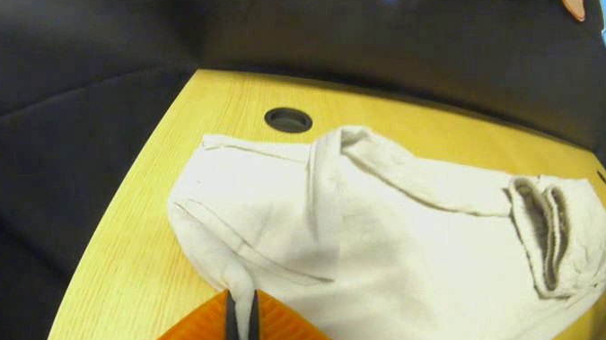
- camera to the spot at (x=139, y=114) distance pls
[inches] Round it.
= 15
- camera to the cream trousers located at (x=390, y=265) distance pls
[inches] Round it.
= 7
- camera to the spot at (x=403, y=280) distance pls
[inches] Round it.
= 7
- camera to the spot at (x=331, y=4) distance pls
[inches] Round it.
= 12
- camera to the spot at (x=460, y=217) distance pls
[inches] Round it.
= 9
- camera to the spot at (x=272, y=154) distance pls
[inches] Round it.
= 10
